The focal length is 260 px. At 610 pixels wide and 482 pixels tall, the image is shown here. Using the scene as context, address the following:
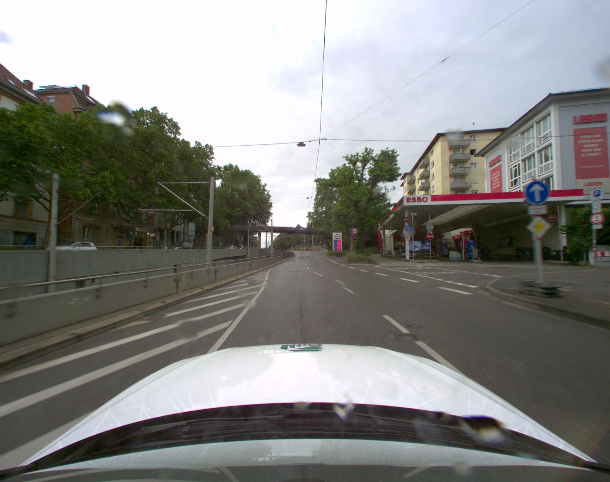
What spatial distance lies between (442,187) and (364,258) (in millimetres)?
38884

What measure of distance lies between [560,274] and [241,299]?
1241 cm

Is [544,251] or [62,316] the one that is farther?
[544,251]

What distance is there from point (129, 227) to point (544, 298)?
48.7 meters

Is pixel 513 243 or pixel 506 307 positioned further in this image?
pixel 513 243

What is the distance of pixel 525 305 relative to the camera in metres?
6.15

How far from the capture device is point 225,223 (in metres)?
55.1

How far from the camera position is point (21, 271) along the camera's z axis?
36.1 ft

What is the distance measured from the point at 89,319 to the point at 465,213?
36.8 metres

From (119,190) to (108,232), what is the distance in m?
12.0

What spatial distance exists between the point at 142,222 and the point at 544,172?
166 feet

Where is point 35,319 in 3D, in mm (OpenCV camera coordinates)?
(-4504, 1292, 4118)

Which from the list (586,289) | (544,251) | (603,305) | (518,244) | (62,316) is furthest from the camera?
(518,244)

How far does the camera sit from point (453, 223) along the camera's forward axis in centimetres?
3886

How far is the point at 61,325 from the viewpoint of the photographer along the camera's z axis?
450cm

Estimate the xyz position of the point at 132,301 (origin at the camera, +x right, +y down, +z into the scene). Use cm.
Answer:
(-445, 155, 645)

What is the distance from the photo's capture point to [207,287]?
1031 centimetres

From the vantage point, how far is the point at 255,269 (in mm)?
19606

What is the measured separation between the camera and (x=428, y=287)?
31.0ft

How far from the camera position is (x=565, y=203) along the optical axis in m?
25.9

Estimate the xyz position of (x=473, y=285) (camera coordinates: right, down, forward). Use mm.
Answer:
(6057, 1584, 9418)

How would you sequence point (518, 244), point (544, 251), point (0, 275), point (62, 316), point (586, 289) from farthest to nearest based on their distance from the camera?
point (518, 244) → point (544, 251) → point (0, 275) → point (586, 289) → point (62, 316)

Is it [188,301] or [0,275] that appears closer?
[188,301]
